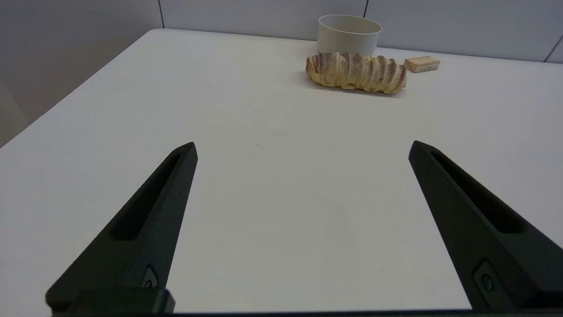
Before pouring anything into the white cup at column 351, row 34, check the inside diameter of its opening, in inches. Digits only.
4.0
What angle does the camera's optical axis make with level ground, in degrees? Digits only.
41
